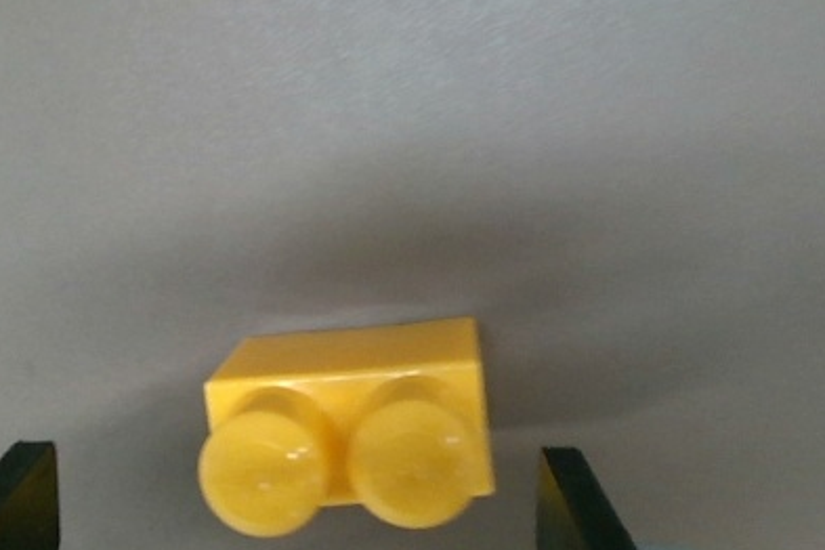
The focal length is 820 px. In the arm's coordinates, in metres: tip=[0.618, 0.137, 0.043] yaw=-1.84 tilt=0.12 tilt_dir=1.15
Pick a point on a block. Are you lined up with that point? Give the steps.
Block: pixel (334, 418)
Spot straight below the gripper: (303, 460)
Error right in the image ≈ 0.005 m
Error up in the image ≈ 0.004 m
Image right, in the arm's axes = (cos(yaw), sin(yaw)) = (cos(-1.84), sin(-1.84)) = (-0.266, -0.964)
Image up, in the arm's axes = (-sin(yaw), cos(yaw)) = (0.964, -0.266)
Move = error right * image right + error up * image up = 0.005 * (-0.266, -0.964) + 0.004 * (0.964, -0.266) = (0.003, -0.006) m
New position = tip + move = (0.618, 0.137) + (0.003, -0.006) = (0.621, 0.131) m
Distance to move = sqrt(0.003^2 + (-0.006)^2) = 0.007 m
Lined up (within 0.02 m)? 0.007 < 0.02, so yes
